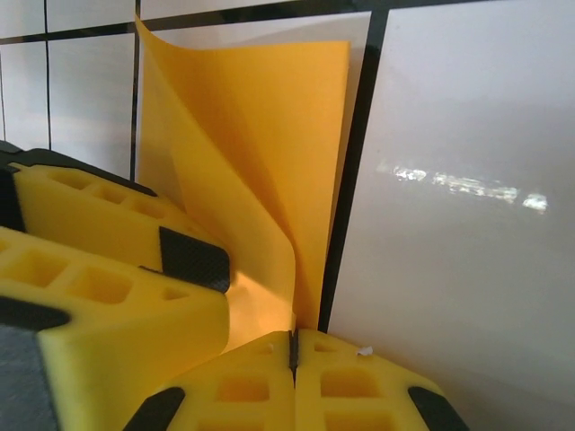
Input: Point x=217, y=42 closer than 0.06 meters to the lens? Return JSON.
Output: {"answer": false}
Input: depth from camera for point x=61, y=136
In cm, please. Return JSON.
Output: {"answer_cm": 19.2}
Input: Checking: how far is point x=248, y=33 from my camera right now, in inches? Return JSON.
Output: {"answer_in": 3.7}
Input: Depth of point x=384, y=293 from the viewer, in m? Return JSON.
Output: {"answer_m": 0.078}
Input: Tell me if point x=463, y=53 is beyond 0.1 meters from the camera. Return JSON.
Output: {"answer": false}
